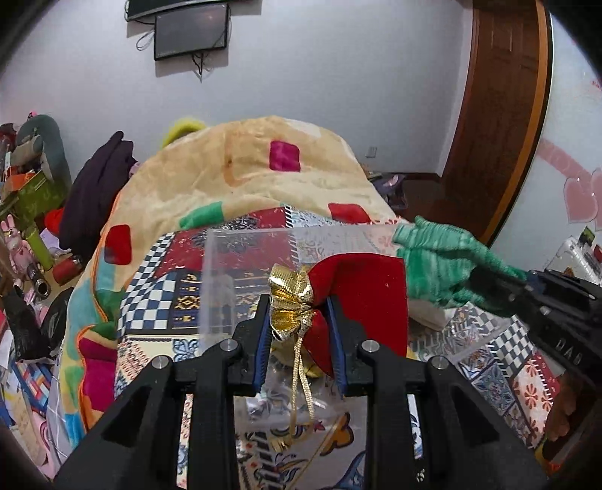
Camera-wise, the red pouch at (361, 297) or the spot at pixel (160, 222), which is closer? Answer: red pouch at (361, 297)
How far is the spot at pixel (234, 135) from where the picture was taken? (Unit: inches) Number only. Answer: 21.1
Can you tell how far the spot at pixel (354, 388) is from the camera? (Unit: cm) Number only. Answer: 6.2
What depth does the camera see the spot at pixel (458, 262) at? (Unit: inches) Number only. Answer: 5.3
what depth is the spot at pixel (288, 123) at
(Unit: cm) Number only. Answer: 60.7
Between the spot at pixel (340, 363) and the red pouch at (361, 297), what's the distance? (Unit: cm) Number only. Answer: 5.4
